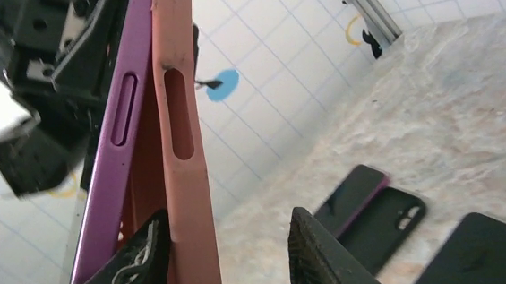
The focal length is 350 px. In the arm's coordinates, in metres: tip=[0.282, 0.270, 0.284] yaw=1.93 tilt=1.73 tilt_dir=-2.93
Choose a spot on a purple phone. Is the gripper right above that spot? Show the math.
Purple phone: at (108, 183)
Where the gripper would land: (230, 227)
Offset right in the image ≈ -0.011 m
Offset up in the image ≈ -0.007 m (measured in the arm's xy plane; from this camera angle, the point appears above the landing spot)
Image right, in the arm's axes = (cos(yaw), sin(yaw)) = (cos(1.93), sin(1.93)) = (-0.352, 0.936)
Image up, in the arm's axes = (-sin(yaw), cos(yaw)) = (-0.936, -0.352)
Move = offset right × image right + offset up × image up = -0.011 × (-0.352, 0.936) + (-0.007) × (-0.936, -0.352) = (0.010, -0.008) m
Goal = tip + move = (0.282, 0.270) + (0.010, -0.008) = (0.292, 0.262) m
Distance to move = √(0.010² + (-0.008)²) = 0.013 m
Lined up (within 0.02 m)? 0.013 < 0.02, so yes
